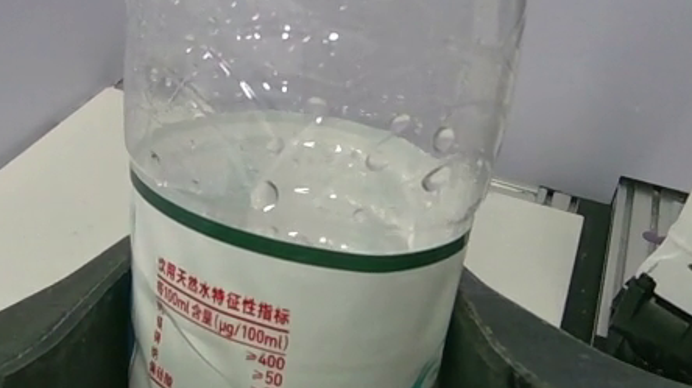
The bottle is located six centimetres from the end effector's fingertips.
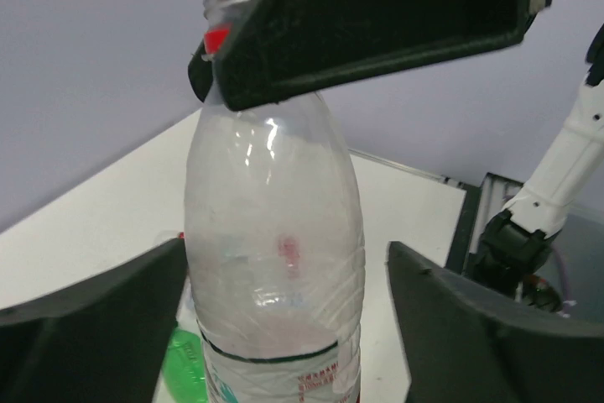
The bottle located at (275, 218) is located five centimetres from the end effector's fingertips.
